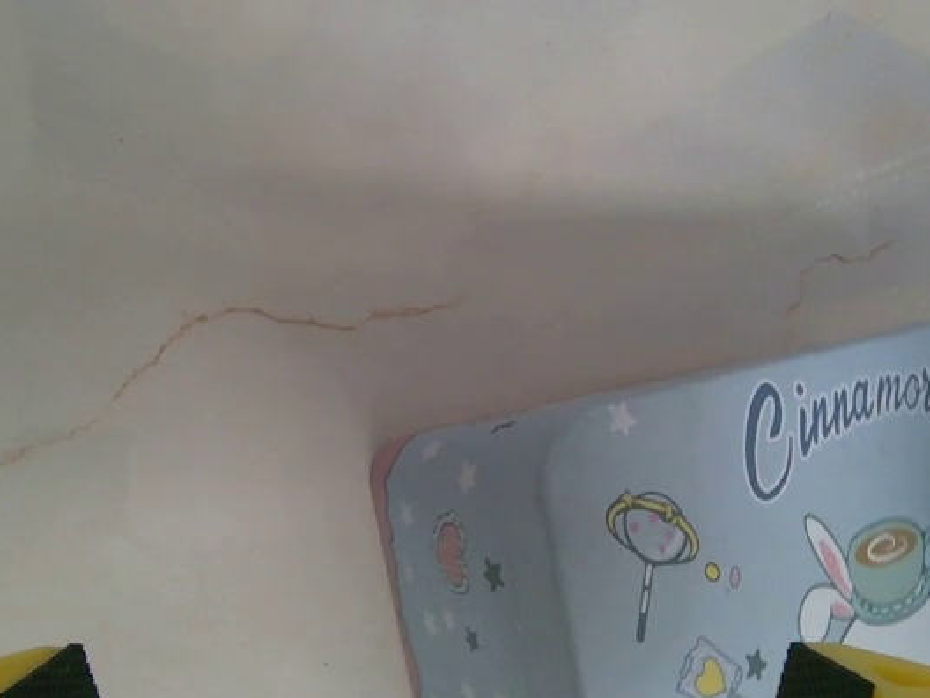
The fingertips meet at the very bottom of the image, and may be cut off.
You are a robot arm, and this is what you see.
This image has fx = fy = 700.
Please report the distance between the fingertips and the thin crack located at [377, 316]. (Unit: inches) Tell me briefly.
About 4.3 inches.
